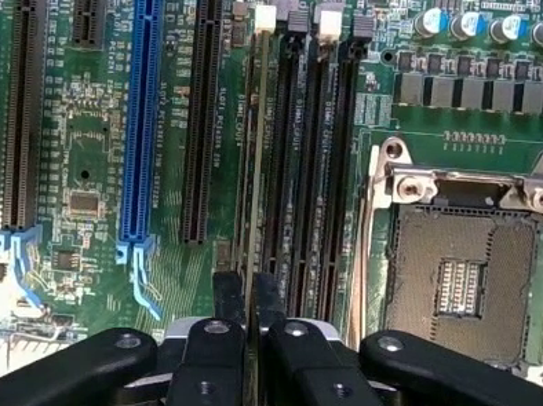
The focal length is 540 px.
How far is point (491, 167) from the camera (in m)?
0.19
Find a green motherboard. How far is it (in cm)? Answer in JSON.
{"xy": [77, 145], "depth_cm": 19.0}
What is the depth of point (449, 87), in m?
0.18
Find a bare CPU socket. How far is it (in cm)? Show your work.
Position in the image: (463, 267)
Edges: (391, 273), (527, 290)
Span in the image = √((527 − 391)² + (290 − 273)²) = 137 px
Real span ≈ 4.9 cm
Depth = focal length × real span / span in the image = 540 × 4.9 / 137 = 19.3 cm
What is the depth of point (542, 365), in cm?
19.2
